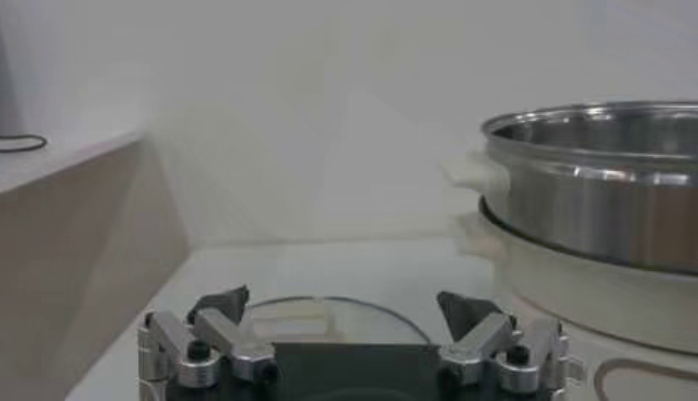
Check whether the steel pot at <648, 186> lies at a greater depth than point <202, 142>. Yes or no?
no
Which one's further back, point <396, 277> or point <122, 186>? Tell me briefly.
It would be point <122, 186>.
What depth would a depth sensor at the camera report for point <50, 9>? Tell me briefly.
Point <50, 9> sits about 71.4 cm away.
